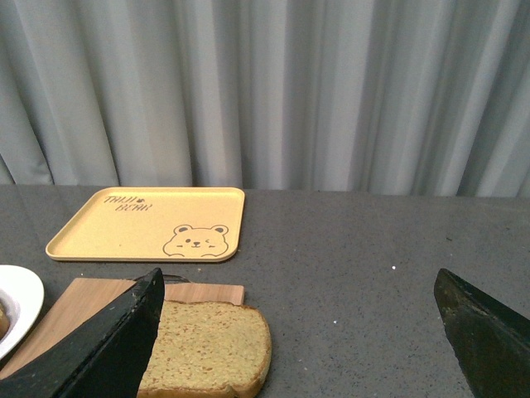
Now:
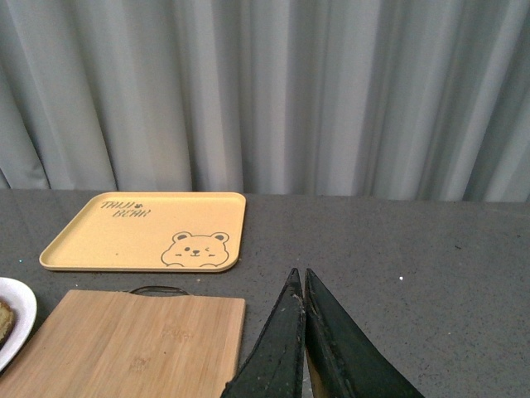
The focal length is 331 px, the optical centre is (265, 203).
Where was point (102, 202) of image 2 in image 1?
[105, 197]
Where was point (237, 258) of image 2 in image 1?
[236, 249]
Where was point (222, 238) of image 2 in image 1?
[221, 230]
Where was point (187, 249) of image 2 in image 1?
[188, 240]
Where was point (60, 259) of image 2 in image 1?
[66, 249]
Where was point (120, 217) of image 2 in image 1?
[123, 211]
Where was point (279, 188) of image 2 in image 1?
[277, 183]
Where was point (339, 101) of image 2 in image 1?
[335, 99]
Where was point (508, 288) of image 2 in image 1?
[495, 276]
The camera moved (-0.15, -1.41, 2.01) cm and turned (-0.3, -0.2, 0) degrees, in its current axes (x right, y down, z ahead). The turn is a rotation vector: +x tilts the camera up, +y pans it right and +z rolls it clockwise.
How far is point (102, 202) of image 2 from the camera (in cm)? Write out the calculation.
Match in image 1: (105, 197)
Lens distortion: small
With the camera's turn undone = (105, 197) rotated by (0.3, 0.2, 0) degrees = (106, 195)
Shift in y = 195 - 202 = -7 px, too small to triangulate
Depth by eye ≈ 67.3 cm
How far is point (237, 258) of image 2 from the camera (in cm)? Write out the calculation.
Match in image 1: (236, 249)
Lens distortion: small
With the camera's turn undone = (236, 249) rotated by (0.3, 0.2, 0) degrees = (237, 247)
Shift in y = 247 - 258 = -11 px
Pixels from centre = 247 - 203 = 44 px
Depth = (focal length * move down - pixels from centre * move ahead) / shift = (331 * (-1.41) - 44 * 2.01) / (-11) = (-466.71 - 88.44) / (-11) = -555.15 / (-11) = 50.5 cm
